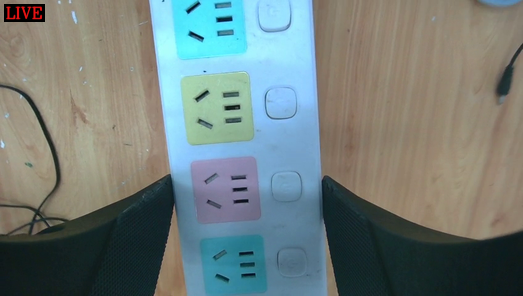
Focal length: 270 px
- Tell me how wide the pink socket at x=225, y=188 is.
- about 1.3 inches
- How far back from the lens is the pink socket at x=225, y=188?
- about 5.3 inches
